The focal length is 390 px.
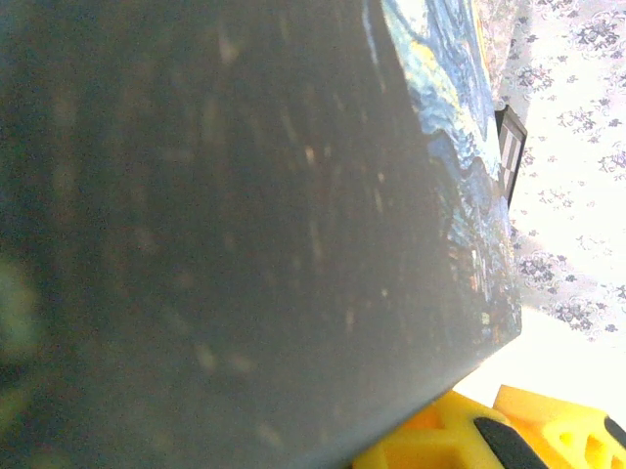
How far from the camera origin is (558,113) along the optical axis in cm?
56.9

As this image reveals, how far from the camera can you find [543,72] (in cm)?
57.6

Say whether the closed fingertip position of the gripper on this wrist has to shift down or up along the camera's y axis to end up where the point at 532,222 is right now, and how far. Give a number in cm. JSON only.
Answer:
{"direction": "up", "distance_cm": 5.5}

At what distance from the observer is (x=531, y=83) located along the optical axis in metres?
0.585

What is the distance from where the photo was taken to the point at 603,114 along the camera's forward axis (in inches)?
21.28

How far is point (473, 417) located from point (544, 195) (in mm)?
626

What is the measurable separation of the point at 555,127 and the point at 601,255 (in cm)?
20.2

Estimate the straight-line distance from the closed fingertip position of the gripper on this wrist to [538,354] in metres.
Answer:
0.649

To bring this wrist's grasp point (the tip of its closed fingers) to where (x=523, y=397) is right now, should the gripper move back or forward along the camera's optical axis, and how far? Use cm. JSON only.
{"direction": "forward", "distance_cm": 2.7}

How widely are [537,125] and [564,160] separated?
68mm

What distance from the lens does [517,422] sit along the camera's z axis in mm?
105

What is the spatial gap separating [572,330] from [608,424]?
0.548 meters

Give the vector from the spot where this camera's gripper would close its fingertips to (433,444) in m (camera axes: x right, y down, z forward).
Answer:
(0.016, -0.004, -0.036)

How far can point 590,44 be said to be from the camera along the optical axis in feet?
1.774

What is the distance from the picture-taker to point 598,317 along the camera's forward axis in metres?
0.565

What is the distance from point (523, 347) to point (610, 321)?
0.127 meters

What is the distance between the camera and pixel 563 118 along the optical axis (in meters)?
0.567

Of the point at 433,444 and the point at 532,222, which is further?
the point at 532,222

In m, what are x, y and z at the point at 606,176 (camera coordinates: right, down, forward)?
(0.415, -0.084, 0.544)

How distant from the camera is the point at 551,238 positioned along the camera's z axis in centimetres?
59.0

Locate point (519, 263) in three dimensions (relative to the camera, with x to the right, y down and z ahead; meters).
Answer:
(0.327, 0.046, 0.617)

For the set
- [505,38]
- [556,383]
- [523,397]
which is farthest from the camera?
[556,383]

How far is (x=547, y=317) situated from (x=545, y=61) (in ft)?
1.295

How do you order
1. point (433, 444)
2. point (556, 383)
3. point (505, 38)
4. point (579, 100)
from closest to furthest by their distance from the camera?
point (433, 444)
point (505, 38)
point (579, 100)
point (556, 383)

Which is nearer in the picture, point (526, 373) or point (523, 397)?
point (523, 397)

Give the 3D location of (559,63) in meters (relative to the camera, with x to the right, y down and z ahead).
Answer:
(0.359, -0.254, 0.563)
